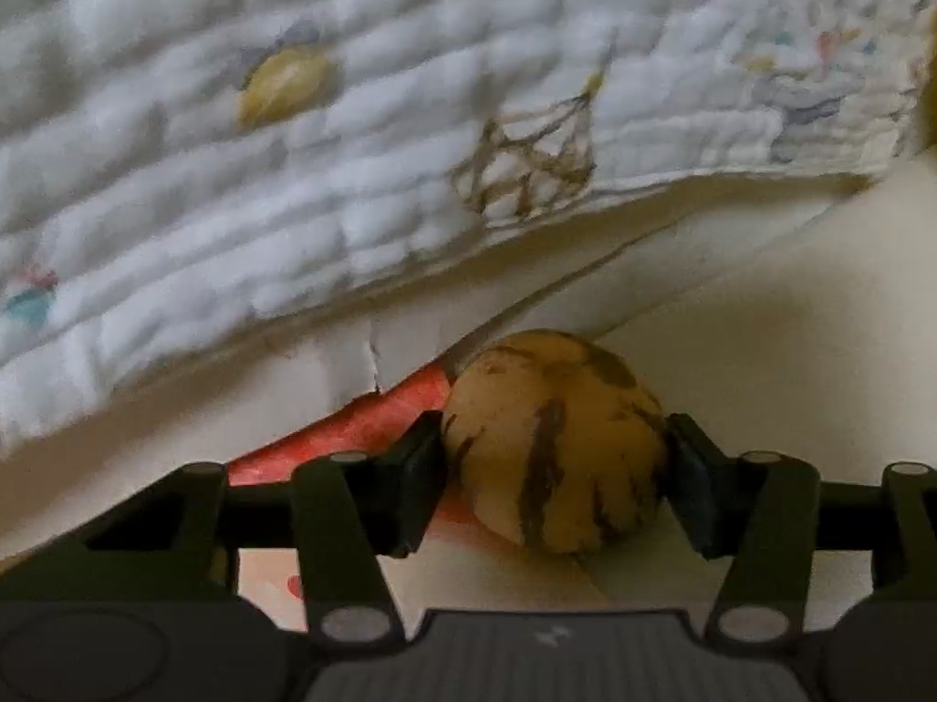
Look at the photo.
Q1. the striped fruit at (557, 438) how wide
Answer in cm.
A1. 4.7cm

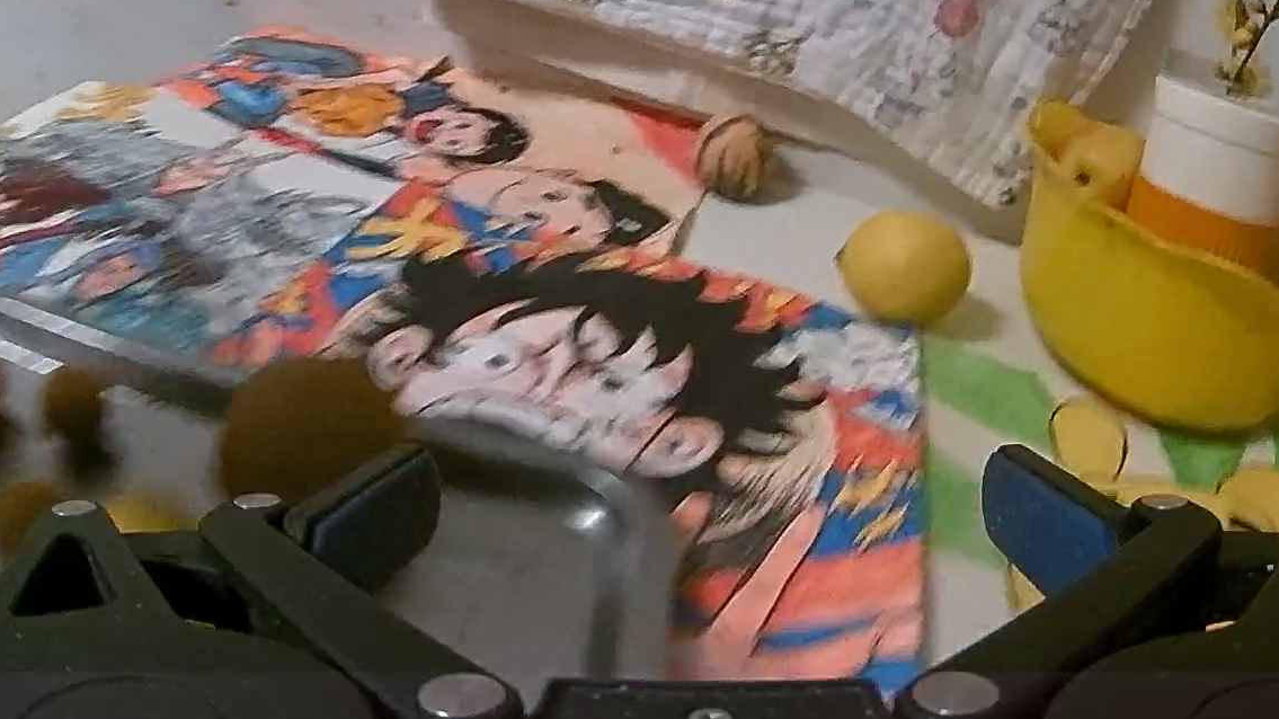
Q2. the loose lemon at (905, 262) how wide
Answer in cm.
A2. 6.2cm

